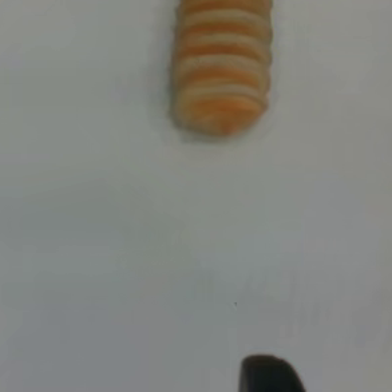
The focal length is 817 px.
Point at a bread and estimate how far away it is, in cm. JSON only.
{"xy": [222, 36], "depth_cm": 53.0}
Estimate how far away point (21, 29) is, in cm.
57.9
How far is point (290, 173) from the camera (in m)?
0.542
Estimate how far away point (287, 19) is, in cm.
59.0
